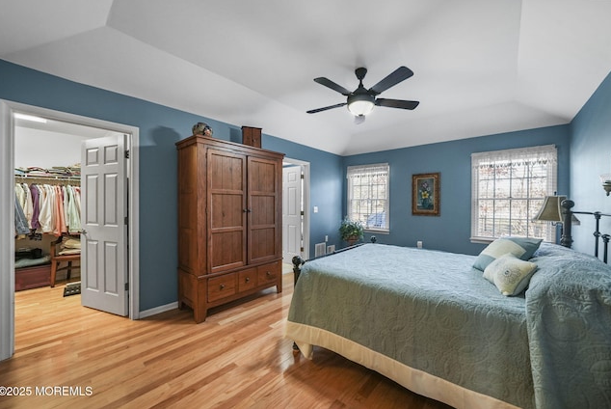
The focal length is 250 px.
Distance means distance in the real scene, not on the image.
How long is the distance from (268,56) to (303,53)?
358 millimetres

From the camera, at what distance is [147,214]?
2.82 m

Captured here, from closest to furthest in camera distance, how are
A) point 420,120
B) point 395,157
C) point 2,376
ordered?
1. point 2,376
2. point 420,120
3. point 395,157

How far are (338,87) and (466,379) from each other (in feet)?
7.65

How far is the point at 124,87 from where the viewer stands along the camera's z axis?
2.56 meters

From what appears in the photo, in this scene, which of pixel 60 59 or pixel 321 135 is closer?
pixel 60 59

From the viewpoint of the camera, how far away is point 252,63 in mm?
2603

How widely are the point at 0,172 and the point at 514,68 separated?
4810 millimetres

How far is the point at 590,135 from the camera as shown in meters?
2.50

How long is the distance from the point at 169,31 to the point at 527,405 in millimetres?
3475

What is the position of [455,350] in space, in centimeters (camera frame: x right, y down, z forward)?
(86, 83, 141)

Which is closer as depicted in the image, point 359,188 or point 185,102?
point 185,102

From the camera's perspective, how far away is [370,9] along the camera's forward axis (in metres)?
1.87

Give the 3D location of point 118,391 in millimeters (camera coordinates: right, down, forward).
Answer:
(-1304, 1297, 1708)

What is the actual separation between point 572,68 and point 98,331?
16.6 ft

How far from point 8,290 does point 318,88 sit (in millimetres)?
3613

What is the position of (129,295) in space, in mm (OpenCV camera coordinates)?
(-1978, 1023, 2757)

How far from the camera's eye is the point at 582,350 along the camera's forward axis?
111 centimetres

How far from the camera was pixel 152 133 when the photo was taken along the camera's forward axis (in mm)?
2845

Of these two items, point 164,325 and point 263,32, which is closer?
point 263,32

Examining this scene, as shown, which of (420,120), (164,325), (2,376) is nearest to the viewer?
(2,376)

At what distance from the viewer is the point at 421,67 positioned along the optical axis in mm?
2631

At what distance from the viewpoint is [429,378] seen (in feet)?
4.86
